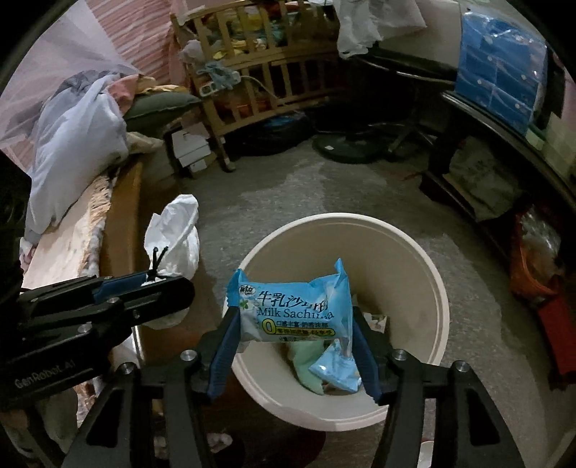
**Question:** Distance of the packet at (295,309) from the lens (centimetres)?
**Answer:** I'd say 10.0 centimetres.

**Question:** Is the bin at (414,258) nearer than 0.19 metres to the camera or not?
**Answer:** No

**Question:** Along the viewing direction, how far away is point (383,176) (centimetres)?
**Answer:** That's 85.7 centimetres.

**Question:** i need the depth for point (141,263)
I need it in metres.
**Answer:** About 0.230 metres from the camera.

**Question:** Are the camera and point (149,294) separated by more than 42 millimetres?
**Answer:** Yes

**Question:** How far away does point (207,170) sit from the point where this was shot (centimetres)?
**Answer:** Close to 107.0 centimetres.

